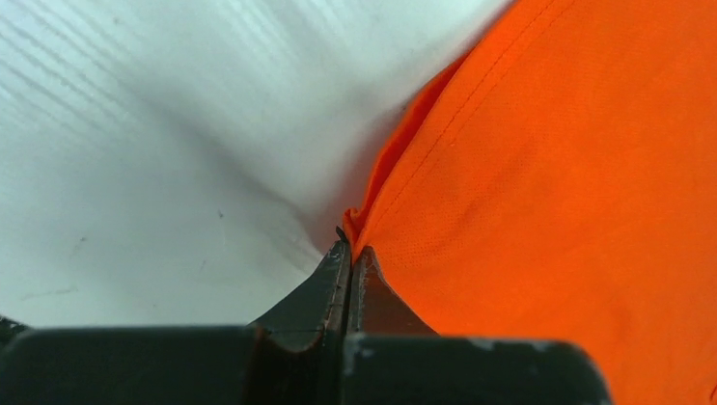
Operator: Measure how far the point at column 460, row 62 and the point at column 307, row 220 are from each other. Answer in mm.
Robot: I'd say 84mm.
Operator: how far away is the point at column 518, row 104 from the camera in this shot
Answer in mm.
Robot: 170mm from the camera.
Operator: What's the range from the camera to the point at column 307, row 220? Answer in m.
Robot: Estimated at 0.164m.
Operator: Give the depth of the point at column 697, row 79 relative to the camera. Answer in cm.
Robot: That's 20.5cm.
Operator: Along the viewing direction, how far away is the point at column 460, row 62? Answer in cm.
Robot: It's roughly 15.8cm from the lens.
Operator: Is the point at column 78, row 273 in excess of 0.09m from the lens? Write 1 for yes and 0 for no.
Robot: 1
